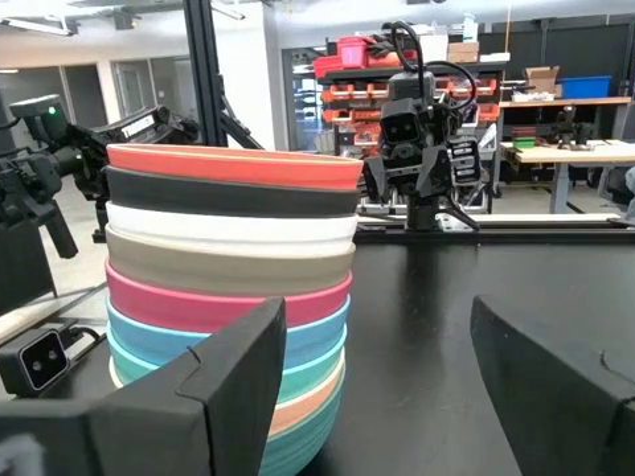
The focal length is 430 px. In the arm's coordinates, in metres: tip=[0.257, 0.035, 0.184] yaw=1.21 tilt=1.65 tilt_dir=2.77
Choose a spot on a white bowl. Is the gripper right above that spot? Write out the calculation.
White bowl: pixel (229, 226)
Spot straight below the gripper: below the image
Offset right in the image ~ -0.062 m
Offset up in the image ~ 0.100 m
Image right, in the arm's axes = (cos(yaw), sin(yaw)) = (cos(1.21), sin(1.21)) = (0.353, 0.936)
Image up, in the arm's axes = (-sin(yaw), cos(yaw)) = (-0.936, 0.353)
Move = offset right * image right + offset up * image up = -0.062 * (0.353, 0.936) + 0.100 * (-0.936, 0.353) = (-0.115, -0.023) m
Goal = tip + move = (0.257, 0.035) + (-0.115, -0.023) = (0.142, 0.012) m
Distance to move = sqrt((-0.115)**2 + (-0.023)**2) = 0.117 m
Lined up (within 0.02 m)? 0.117 >= 0.02, so no
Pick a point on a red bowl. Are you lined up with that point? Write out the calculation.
Red bowl: pixel (236, 168)
Spot straight below the gripper: below the image
Offset right in the image ~ -0.055 m
Offset up in the image ~ 0.094 m
Image right, in the arm's axes = (cos(yaw), sin(yaw)) = (cos(1.21), sin(1.21)) = (0.353, 0.936)
Image up, in the arm's axes = (-sin(yaw), cos(yaw)) = (-0.936, 0.353)
Move = offset right * image right + offset up * image up = -0.055 * (0.353, 0.936) + 0.094 * (-0.936, 0.353) = (-0.107, -0.018) m
Goal = tip + move = (0.257, 0.035) + (-0.107, -0.018) = (0.150, 0.017) m
Distance to move = sqrt((-0.107)**2 + (-0.018)**2) = 0.109 m
Lined up (within 0.02 m)? 0.109 >= 0.02, so no
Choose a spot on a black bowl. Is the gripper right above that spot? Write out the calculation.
Black bowl: pixel (229, 196)
Spot straight below the gripper: below the image
Offset right in the image ~ -0.060 m
Offset up in the image ~ 0.099 m
Image right, in the arm's axes = (cos(yaw), sin(yaw)) = (cos(1.21), sin(1.21)) = (0.353, 0.936)
Image up, in the arm's axes = (-sin(yaw), cos(yaw)) = (-0.936, 0.353)
Move = offset right * image right + offset up * image up = -0.060 * (0.353, 0.936) + 0.099 * (-0.936, 0.353) = (-0.114, -0.021) m
Goal = tip + move = (0.257, 0.035) + (-0.114, -0.021) = (0.143, 0.014) m
Distance to move = sqrt((-0.114)**2 + (-0.021)**2) = 0.116 m
Lined up (within 0.02 m)? 0.116 >= 0.02, so no
